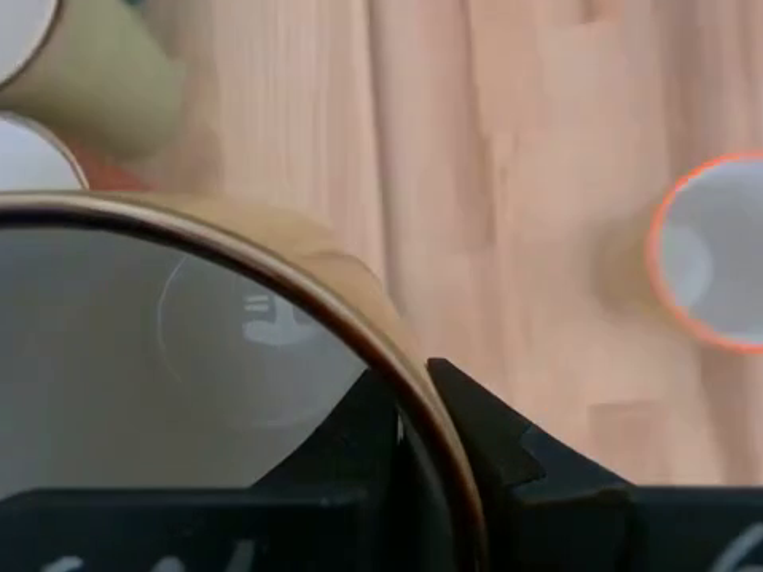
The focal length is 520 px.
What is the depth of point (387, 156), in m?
0.344
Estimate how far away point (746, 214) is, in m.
0.234
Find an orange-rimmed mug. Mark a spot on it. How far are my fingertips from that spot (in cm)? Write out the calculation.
Where the fingertips would meet: pixel (417, 378), depth ≈ 10.9 cm
Orange-rimmed mug: pixel (760, 268), depth ≈ 24.1 cm
Ahead = object depth − fingertip depth = 24.1 − 10.9 = 13.2 cm
Right of the fingertips ≈ 17.5 cm
Down from the fingertips ≈ -2.9 cm
Distance = √(ahead² + right² + down²) = √(13.2² + 17.5² + (-2.9)²) = 22.1 cm
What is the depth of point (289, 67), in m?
0.313
